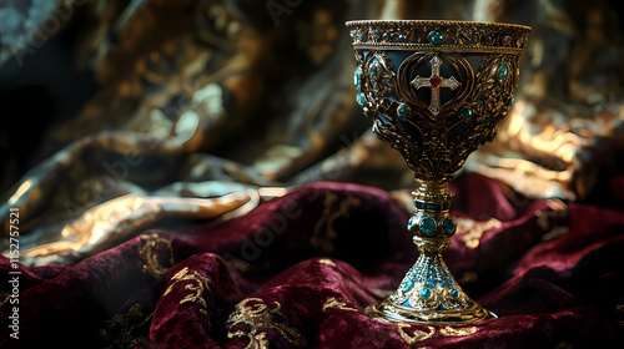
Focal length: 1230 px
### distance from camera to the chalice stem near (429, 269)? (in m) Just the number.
0.838

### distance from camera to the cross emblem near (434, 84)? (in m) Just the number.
0.778

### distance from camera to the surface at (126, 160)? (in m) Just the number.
1.163

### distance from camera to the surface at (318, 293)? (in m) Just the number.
0.834

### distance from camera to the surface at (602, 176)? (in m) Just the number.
1.109

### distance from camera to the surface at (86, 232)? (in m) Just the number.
1.020

